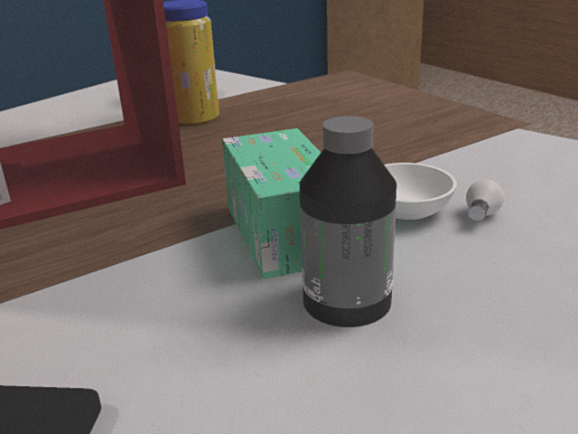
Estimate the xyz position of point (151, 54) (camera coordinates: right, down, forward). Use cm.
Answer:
(-12.7, -14.9, 57.4)

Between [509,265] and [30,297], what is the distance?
1.147 feet

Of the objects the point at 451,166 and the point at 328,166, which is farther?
the point at 451,166

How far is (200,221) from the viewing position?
540 millimetres

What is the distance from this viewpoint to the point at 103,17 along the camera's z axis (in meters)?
3.180

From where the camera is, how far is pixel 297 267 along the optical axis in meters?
0.459

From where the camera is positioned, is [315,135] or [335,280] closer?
[335,280]

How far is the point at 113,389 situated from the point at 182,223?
20.1 centimetres

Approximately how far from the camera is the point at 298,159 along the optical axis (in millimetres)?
481

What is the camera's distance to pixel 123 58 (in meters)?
0.673

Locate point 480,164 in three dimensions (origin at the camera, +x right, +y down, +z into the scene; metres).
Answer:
(0.193, -0.053, 0.629)

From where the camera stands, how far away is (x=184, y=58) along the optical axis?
2.362ft

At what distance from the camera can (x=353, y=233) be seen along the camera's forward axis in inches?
14.59

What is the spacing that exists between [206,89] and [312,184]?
1.349 ft

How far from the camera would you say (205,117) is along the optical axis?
2.491ft

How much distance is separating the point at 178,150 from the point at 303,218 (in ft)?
0.798

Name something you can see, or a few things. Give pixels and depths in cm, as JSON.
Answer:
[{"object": "bowl", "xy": [421, 188], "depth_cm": 56.1}, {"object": "box", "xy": [268, 195], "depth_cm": 42.7}]

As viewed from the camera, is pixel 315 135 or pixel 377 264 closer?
pixel 377 264
